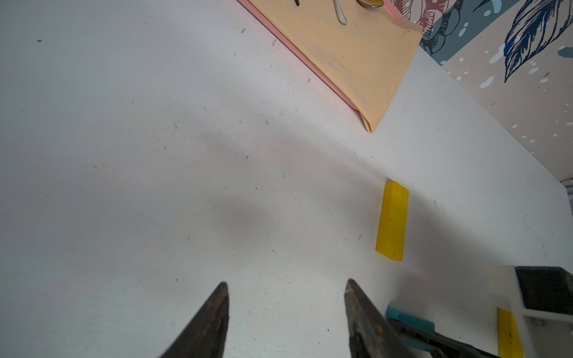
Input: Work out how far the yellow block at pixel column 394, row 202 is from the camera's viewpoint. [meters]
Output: approx. 0.26 m
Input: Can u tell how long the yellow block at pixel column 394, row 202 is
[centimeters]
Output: approx. 9 cm
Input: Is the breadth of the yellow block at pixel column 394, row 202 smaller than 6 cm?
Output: yes
